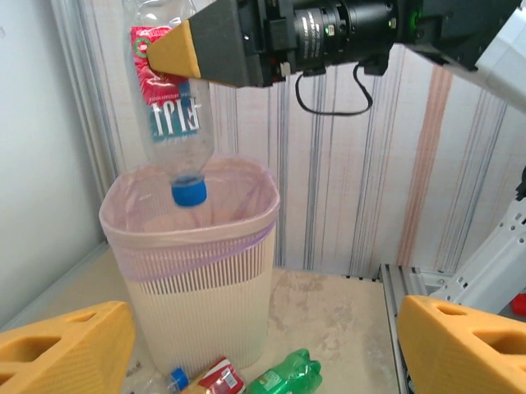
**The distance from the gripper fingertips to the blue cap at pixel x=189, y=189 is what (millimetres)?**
194 millimetres

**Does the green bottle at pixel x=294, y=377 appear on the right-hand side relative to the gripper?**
Yes

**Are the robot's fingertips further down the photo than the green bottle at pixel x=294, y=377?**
No

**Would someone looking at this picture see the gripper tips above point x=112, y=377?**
Yes

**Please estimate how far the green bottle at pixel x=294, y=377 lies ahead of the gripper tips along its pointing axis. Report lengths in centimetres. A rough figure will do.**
23 centimetres

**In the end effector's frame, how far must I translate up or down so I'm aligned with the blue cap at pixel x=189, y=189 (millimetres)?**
44 millimetres down

